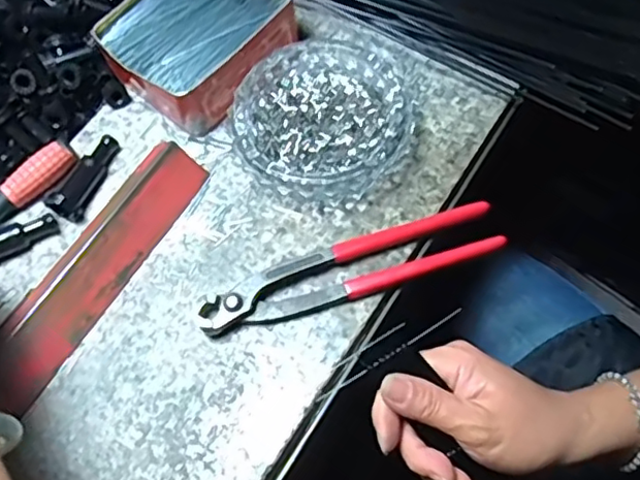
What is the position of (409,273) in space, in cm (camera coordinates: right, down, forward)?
(5.6, 2.1, 40.0)

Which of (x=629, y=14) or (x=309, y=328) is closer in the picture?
(x=309, y=328)

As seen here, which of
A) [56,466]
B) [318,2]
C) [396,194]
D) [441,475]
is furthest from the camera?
[318,2]

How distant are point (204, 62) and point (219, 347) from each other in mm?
198

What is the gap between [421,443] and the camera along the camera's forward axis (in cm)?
34.3

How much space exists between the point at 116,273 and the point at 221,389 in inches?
4.19

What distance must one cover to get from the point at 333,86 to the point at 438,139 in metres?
0.085

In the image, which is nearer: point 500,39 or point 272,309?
point 272,309

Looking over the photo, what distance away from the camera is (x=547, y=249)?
1.266 m

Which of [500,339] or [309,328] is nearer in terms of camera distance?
[309,328]

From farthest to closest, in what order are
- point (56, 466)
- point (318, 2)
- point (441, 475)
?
1. point (318, 2)
2. point (56, 466)
3. point (441, 475)

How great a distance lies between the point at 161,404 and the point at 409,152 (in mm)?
236

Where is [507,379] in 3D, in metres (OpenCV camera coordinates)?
(0.102, 0.076, 0.343)

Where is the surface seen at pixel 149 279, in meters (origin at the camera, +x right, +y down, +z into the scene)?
(-0.114, 0.026, 0.423)

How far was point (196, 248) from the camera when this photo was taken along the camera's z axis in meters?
0.428

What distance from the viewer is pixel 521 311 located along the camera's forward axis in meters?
0.534

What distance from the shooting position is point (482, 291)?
55.3 centimetres

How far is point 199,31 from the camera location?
46.4cm

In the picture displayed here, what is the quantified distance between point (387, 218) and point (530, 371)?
191 millimetres

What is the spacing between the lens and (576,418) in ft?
1.118

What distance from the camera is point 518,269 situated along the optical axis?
56.2cm

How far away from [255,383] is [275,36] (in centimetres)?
25.6

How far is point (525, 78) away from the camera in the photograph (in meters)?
0.461
